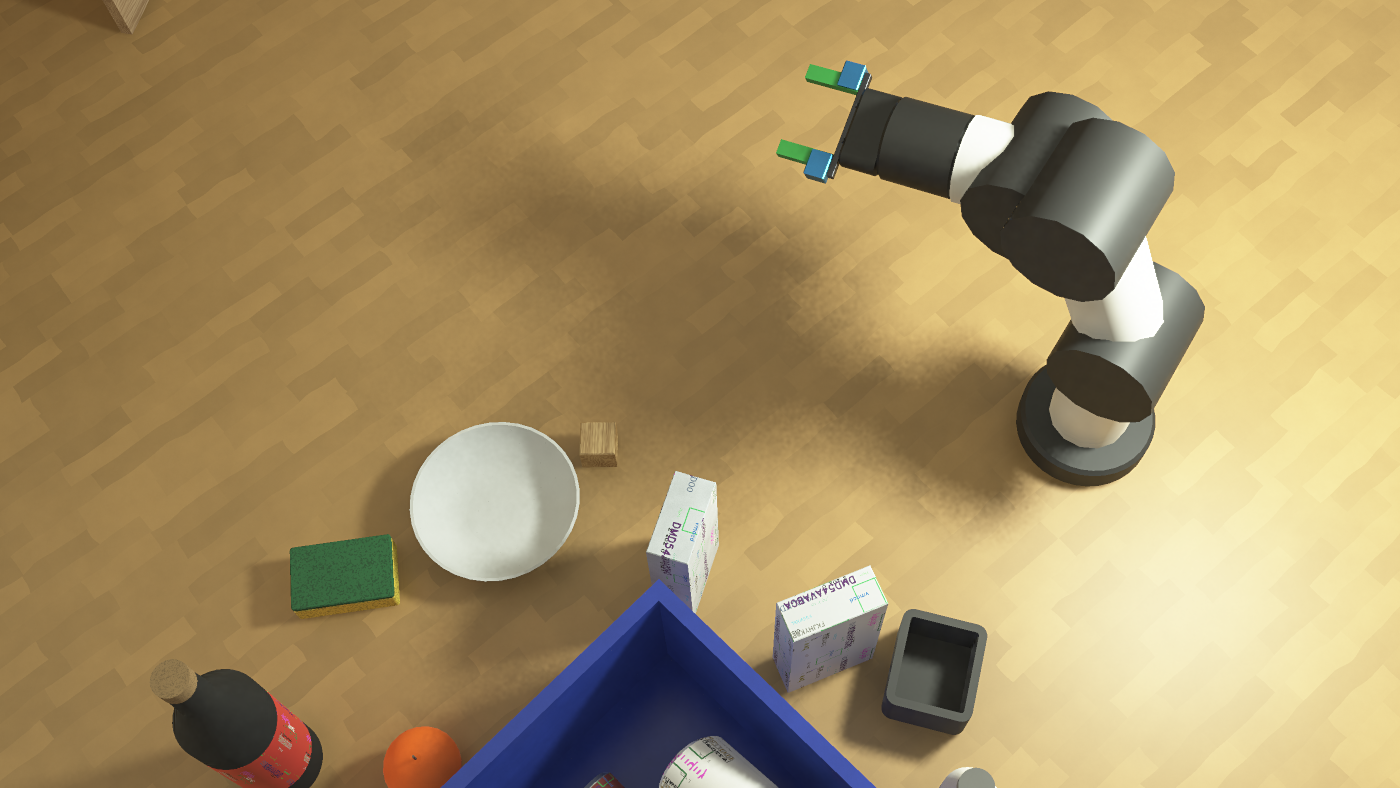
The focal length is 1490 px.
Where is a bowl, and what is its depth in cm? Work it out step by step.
Pixel: (494, 501)
Edges: (410, 501), (579, 501)
Apparent size = 579 - 410 = 169 px
True size ≈ 16.6 cm
Depth = focal length × true size / apparent size = 1490 × 16.6 / 169 = 146.4 cm
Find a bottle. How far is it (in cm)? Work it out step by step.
Pixel: (238, 727)
Edges: (208, 766), (259, 685)
Apparent size = √((259 - 208)² + (766 - 685)²) = 96 px
True size ≈ 7.4 cm
Depth = focal length × true size / apparent size = 1490 × 7.4 / 96 = 114.9 cm
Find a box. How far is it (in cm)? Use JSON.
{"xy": [685, 538], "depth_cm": 129.5}
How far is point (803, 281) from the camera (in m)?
1.59
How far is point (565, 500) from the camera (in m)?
1.47
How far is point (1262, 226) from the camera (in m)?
1.60
